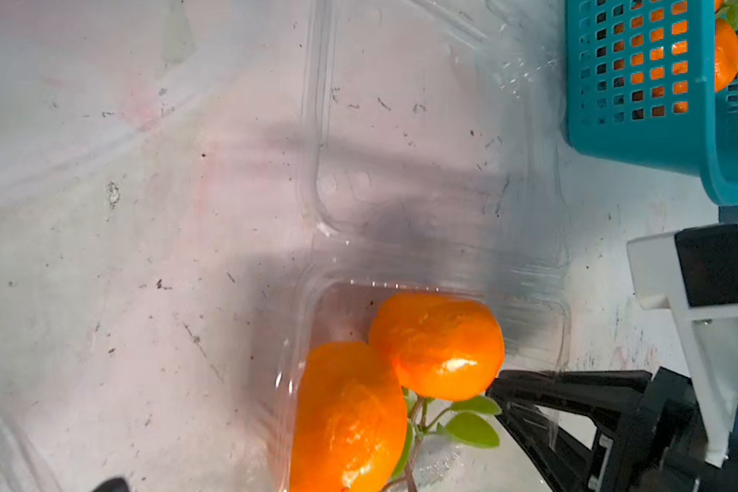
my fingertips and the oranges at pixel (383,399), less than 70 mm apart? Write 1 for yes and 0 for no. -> 0
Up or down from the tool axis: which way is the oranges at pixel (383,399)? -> down
